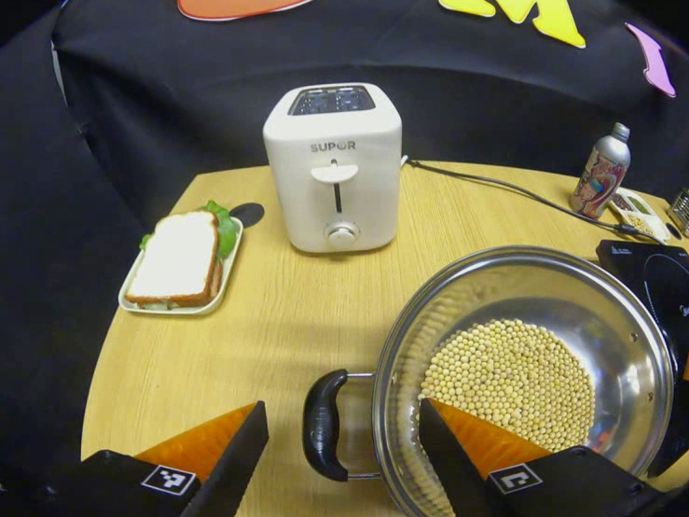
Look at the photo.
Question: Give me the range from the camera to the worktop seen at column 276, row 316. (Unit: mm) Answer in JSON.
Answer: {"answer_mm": 271}

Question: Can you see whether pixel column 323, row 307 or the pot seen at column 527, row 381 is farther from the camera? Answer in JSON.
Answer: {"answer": "pixel column 323, row 307"}

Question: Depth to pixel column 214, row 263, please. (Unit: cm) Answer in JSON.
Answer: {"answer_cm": 28.8}

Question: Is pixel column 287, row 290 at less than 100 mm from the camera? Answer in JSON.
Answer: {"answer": false}

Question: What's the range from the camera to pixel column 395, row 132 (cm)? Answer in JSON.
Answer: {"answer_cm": 23.7}

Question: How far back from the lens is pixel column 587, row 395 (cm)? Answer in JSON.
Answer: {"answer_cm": 17.9}

